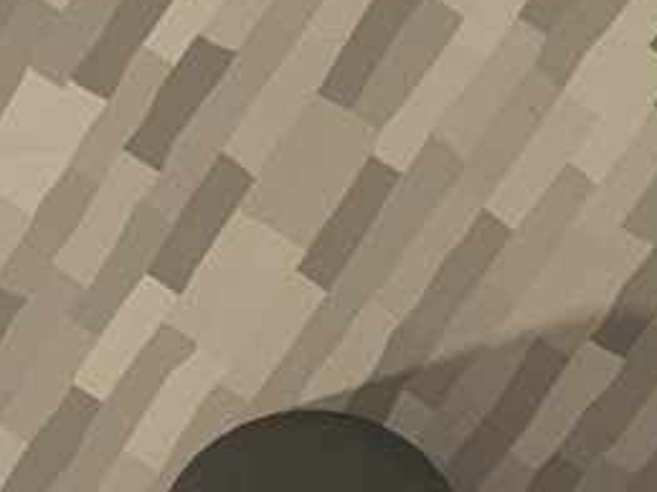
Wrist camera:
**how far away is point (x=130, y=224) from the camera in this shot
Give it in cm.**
27.9cm

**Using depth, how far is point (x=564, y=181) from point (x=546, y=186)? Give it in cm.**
0.5cm

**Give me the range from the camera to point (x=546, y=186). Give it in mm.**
288mm

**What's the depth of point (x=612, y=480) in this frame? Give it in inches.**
11.7in

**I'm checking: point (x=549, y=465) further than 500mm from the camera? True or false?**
false

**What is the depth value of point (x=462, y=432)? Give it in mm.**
293mm

